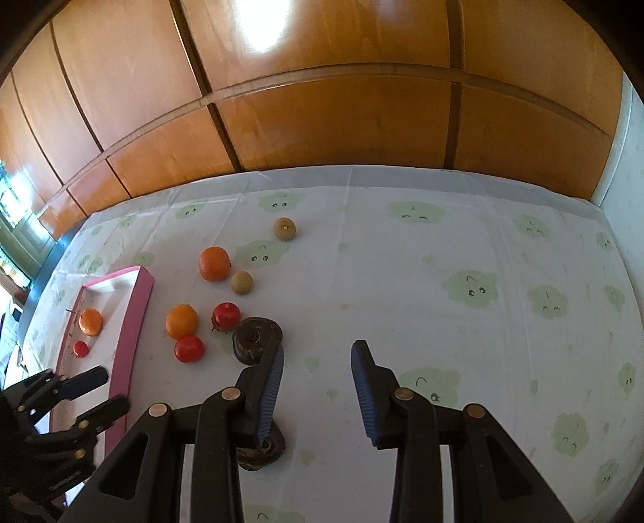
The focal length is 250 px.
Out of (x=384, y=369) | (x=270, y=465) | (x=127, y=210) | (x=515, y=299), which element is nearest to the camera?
(x=384, y=369)

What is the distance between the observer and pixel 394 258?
0.809 feet

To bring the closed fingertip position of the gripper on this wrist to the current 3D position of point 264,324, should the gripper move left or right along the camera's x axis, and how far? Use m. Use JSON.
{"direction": "left", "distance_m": 0.046}

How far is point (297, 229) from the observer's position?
11.51 inches

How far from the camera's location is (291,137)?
1.165 ft

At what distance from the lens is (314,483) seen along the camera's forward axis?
14.1 cm

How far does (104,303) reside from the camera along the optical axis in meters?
0.282

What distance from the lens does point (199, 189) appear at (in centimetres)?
40.1

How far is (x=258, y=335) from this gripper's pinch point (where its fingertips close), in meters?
0.088

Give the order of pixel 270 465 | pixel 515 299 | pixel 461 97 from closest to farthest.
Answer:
pixel 270 465 → pixel 515 299 → pixel 461 97

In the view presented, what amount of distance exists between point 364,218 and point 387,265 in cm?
7.4

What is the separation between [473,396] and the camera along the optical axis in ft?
0.515

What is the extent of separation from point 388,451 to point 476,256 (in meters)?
0.212

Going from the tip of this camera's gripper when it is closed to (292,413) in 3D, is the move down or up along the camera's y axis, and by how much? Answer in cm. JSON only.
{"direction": "down", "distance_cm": 7.0}

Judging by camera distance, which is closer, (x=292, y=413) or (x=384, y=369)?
(x=384, y=369)

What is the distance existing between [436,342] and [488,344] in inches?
2.06

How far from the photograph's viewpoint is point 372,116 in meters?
0.301

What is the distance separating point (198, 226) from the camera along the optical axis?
33.4 centimetres

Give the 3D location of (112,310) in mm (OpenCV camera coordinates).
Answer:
(-296, 43, 268)

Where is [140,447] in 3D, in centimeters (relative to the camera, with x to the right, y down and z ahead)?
(-5.2, 4.9, 4.7)

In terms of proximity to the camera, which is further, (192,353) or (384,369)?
(192,353)

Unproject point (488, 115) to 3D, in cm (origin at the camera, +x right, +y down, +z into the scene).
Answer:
(25.3, -24.6, 23.8)

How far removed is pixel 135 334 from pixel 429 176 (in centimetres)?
44.6

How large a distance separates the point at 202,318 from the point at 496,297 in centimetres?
30.6

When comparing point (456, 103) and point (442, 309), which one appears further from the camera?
point (456, 103)

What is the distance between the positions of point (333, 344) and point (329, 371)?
2.3 cm

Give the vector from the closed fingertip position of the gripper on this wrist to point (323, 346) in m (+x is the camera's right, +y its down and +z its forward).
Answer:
(0.004, 0.020, 0.079)
